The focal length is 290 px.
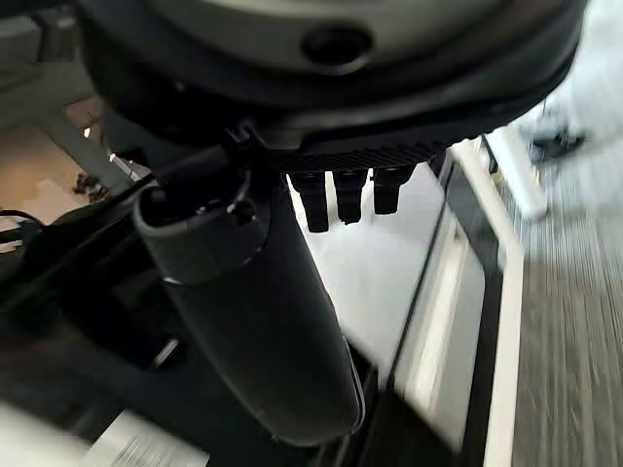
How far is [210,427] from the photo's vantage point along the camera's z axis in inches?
7.36

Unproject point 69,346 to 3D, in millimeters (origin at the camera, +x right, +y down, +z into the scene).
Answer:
(-95, 41, 116)

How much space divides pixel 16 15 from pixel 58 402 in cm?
18.6

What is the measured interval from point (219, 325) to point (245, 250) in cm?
2.2

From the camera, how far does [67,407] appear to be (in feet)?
0.380

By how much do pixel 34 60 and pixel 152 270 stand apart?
16.5 cm

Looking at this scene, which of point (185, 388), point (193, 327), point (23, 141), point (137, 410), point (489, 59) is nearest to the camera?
point (489, 59)

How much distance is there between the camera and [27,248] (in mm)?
115

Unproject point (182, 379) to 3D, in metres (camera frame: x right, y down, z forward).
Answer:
(-0.075, 0.081, 0.174)

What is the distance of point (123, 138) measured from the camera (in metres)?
0.062

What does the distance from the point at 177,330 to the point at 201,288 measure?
0.089 m

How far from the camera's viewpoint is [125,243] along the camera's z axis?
0.129 meters

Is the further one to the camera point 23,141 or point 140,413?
point 23,141

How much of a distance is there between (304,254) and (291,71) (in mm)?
44

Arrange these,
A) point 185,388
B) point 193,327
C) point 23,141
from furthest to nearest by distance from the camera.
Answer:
1. point 23,141
2. point 185,388
3. point 193,327

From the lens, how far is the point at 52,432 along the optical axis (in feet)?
0.473

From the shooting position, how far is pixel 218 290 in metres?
0.065

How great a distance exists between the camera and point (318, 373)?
8.8 cm

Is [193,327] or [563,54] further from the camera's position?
[193,327]

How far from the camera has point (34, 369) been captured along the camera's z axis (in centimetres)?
10.7

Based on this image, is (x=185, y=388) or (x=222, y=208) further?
(x=185, y=388)

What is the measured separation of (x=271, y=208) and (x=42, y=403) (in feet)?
0.427

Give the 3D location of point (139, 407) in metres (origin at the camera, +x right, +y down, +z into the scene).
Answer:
(-0.075, 0.072, 0.129)
